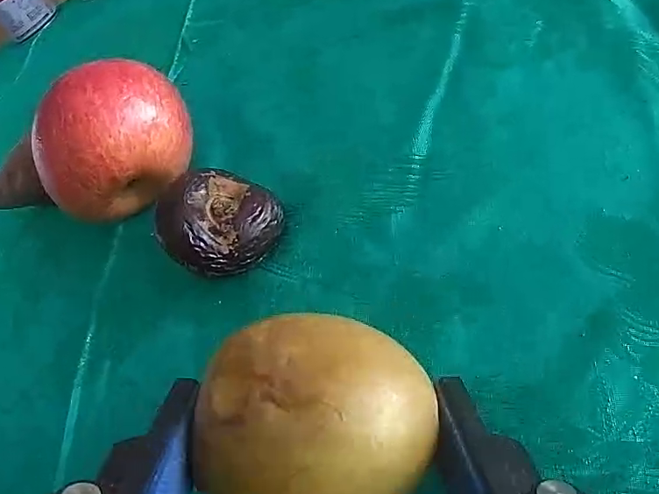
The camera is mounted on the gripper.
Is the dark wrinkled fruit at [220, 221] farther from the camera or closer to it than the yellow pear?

Farther

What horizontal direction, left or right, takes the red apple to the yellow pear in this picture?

Right

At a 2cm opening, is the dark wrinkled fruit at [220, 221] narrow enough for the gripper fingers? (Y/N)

N

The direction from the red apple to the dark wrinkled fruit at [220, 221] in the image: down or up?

Down

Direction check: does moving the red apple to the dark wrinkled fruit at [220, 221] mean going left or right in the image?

Right

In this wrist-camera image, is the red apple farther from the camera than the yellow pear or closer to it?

Farther

